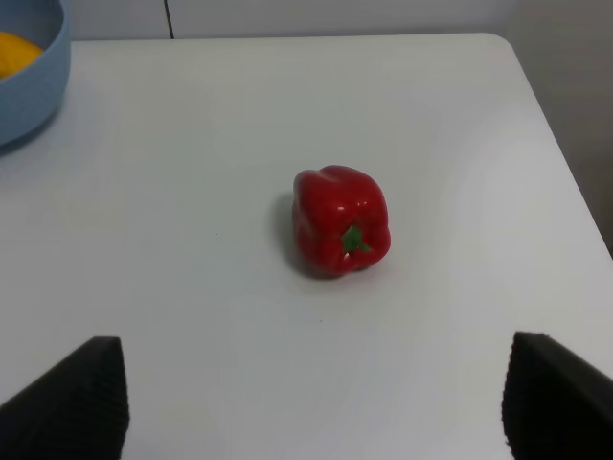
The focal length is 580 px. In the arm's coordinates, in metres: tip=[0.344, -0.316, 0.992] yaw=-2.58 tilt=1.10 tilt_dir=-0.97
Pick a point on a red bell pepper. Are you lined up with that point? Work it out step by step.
Red bell pepper: at (341, 232)
Spot straight below the gripper: below the picture
Error right in the picture ≈ 0.006 m
Error up in the picture ≈ 0.229 m
Picture right, in the arm's axes = (cos(yaw), sin(yaw)) = (cos(-2.58), sin(-2.58)) = (-0.846, -0.533)
Picture up, in the arm's axes = (-sin(yaw), cos(yaw)) = (0.533, -0.846)
Move = error right × picture right + error up × picture up = 0.006 × (-0.846, -0.533) + 0.229 × (0.533, -0.846) = (0.117, -0.197) m
Target = tip + move = (0.344, -0.316) + (0.117, -0.197) = (0.461, -0.513) m
Length of the move = √(0.117² + (-0.197)²) = 0.229 m
Lined up (within 0.02 m)? 0.229 ≥ 0.02, so no
